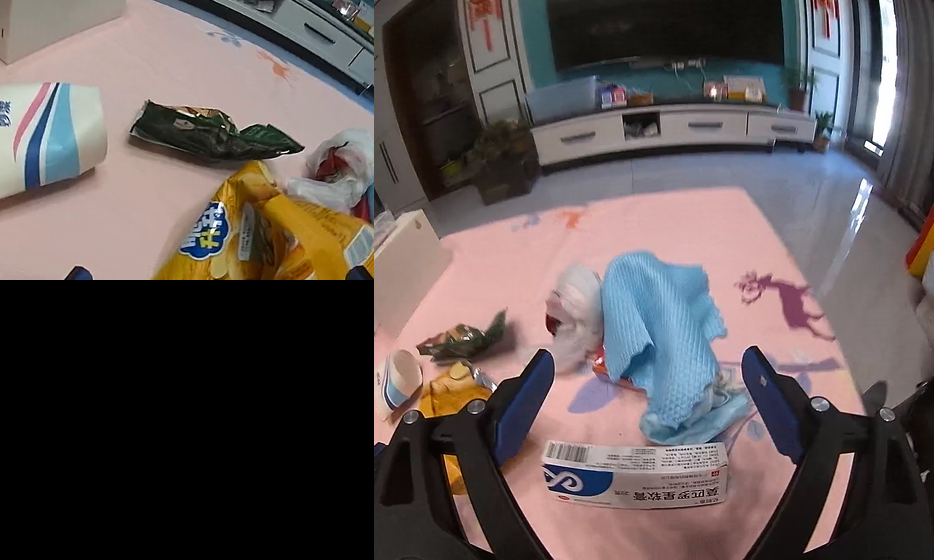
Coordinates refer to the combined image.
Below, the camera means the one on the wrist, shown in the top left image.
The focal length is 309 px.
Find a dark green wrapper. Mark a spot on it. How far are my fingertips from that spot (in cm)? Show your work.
Where the fingertips would meet: at (216, 263), depth ≈ 13.1 cm
Dark green wrapper: at (209, 129), depth ≈ 22.3 cm
Forward = object depth - fingertip depth = 22.3 - 13.1 = 9.2 cm
Right of the fingertips ≈ -0.6 cm
Down from the fingertips ≈ -7.4 cm
Straight-line distance = √(forward² + right² + down²) = √(9.2² + (-0.6)² + (-7.4)²) = 11.8 cm
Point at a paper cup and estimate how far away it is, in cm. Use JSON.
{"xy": [38, 141], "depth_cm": 15.2}
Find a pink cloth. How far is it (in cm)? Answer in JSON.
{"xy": [154, 71], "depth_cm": 30.1}
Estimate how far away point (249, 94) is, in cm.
35.8
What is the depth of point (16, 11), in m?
0.183
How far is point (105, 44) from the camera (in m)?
0.295
